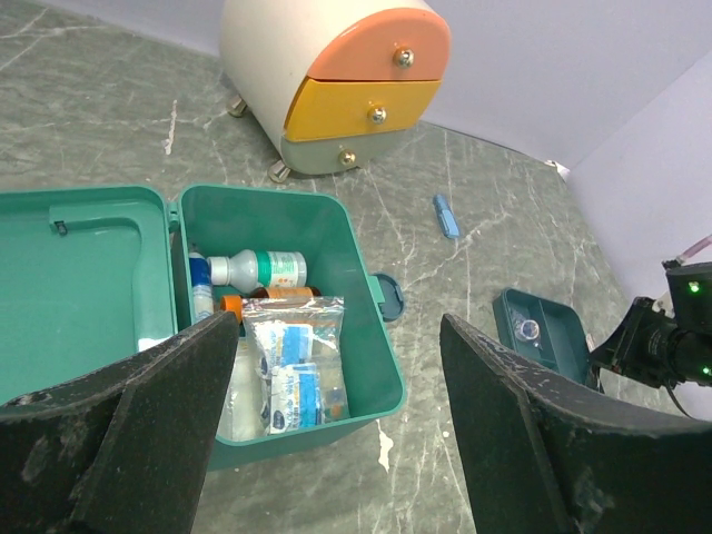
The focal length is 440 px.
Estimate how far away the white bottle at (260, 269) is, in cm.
44.9
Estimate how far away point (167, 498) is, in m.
0.097
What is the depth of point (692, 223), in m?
0.799
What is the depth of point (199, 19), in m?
0.636
